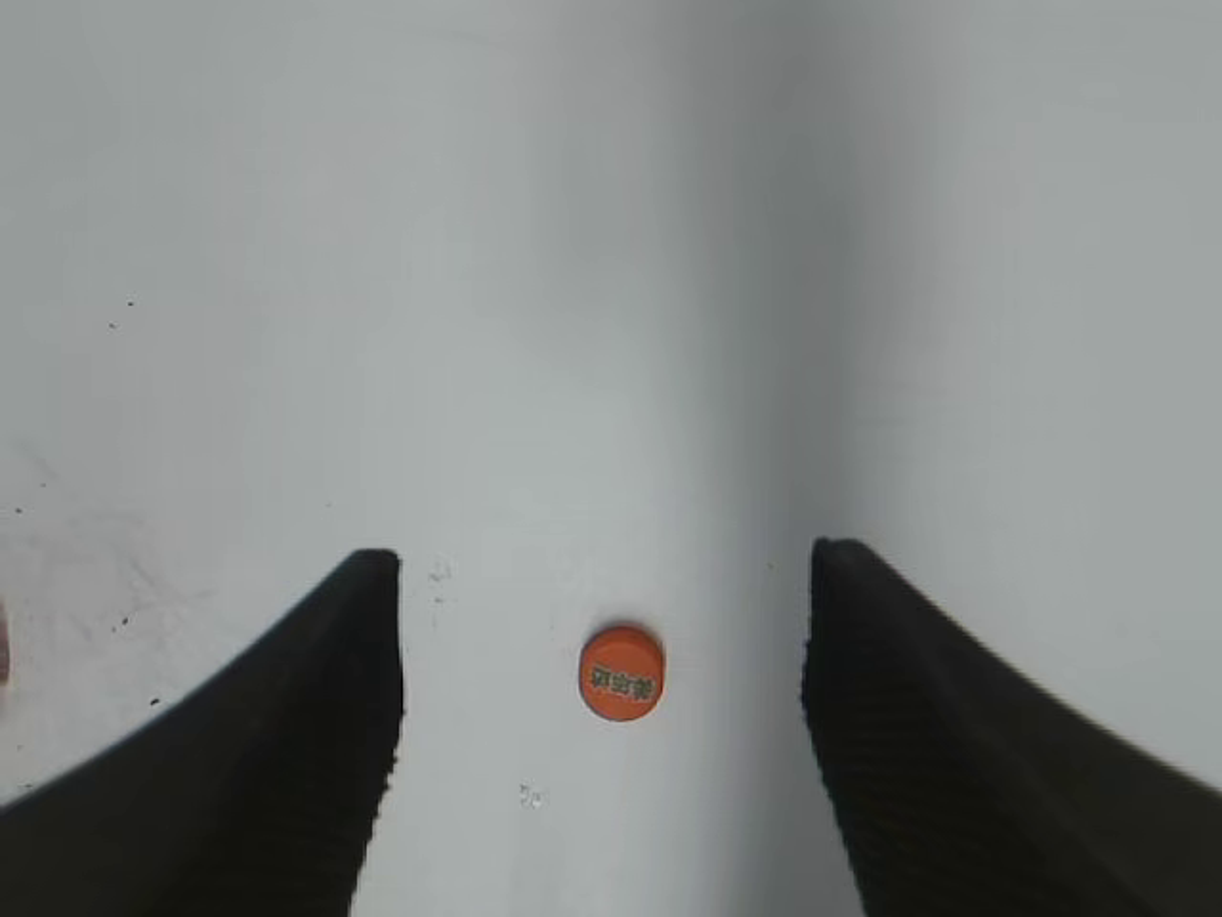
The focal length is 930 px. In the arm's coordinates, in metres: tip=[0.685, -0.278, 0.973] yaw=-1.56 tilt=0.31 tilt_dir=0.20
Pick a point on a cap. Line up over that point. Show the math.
Cap: at (623, 675)
Going straight down, the gripper lands at: (629, 429)
Error right in the picture ≈ -0.002 m
Error up in the picture ≈ -0.081 m
Picture right, in the arm's axes = (cos(yaw), sin(yaw)) = (cos(-1.56), sin(-1.56)) = (0.011, -1.000)
Picture up, in the arm's axes = (-sin(yaw), cos(yaw)) = (1.000, 0.011)
Move = error right × picture right + error up × picture up = -0.002 × (0.011, -1.000) + (-0.081) × (1.000, 0.011) = (-0.081, 0.001) m
Goal = tip + move = (0.685, -0.278) + (-0.081, 0.001) = (0.604, -0.277) m
Length of the move = √((-0.081)² + 0.001²) = 0.081 m
Lined up before the move (within 0.02 m)? 0.081 ≥ 0.02, so no
